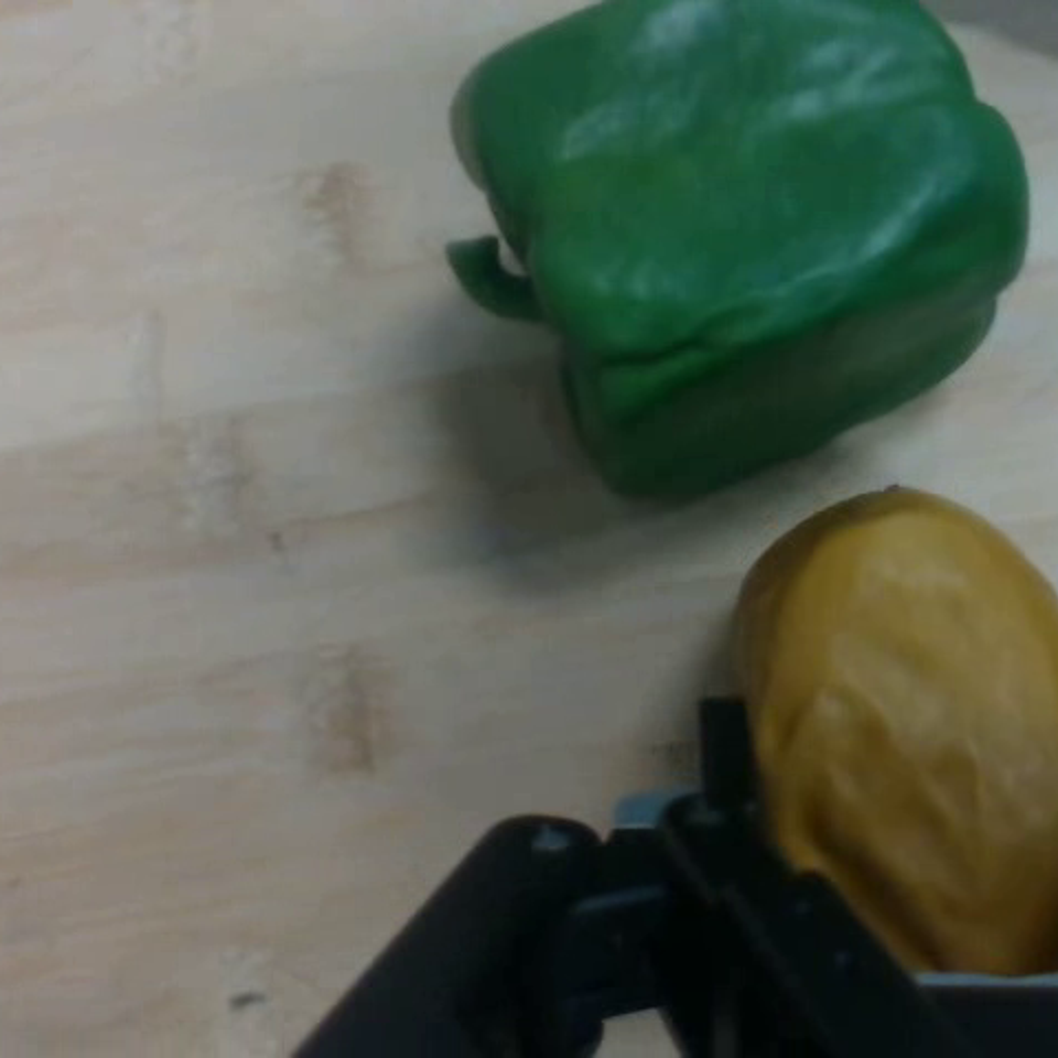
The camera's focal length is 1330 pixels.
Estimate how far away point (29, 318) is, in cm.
26.4
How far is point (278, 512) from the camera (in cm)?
25.2
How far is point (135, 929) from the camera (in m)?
0.235
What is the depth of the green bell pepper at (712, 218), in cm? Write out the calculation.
True size ~ 7.9 cm
Edges: (525, 318), (971, 83)
Apparent size = sqrt((971 - 525)**2 + (318 - 83)**2) = 504 px
Distance = focal length * true size / apparent size = 1330 * 7.9 / 504 = 20.8 cm
